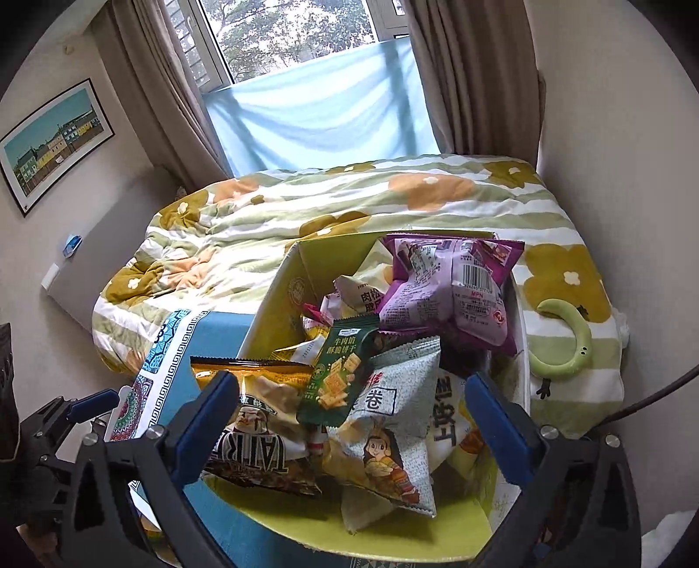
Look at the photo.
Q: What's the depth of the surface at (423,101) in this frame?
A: Its depth is about 102.4 centimeters.
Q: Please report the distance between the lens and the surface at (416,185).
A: Maybe 80.4 centimeters.
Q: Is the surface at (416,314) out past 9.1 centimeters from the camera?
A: yes
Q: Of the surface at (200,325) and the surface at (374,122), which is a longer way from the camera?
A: I think the surface at (374,122).
